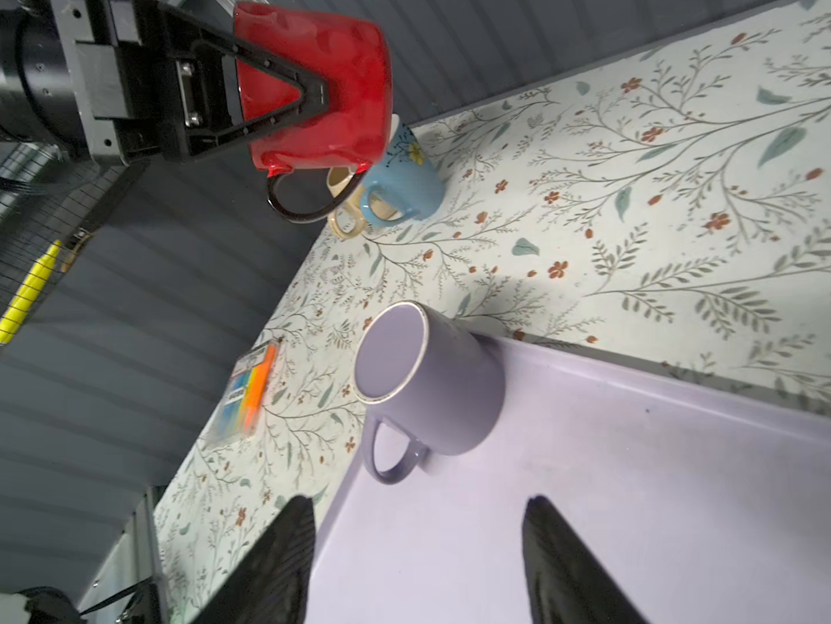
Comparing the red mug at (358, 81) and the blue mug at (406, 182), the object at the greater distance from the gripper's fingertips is the blue mug.
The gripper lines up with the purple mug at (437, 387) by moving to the right.
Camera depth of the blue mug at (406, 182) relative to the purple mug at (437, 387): farther.
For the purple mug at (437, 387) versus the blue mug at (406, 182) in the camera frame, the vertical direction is down.
